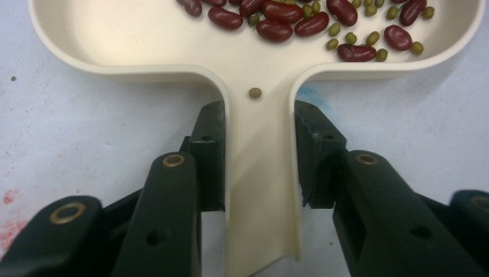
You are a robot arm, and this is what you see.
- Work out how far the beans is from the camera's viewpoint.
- Somewhere near 10 cm.
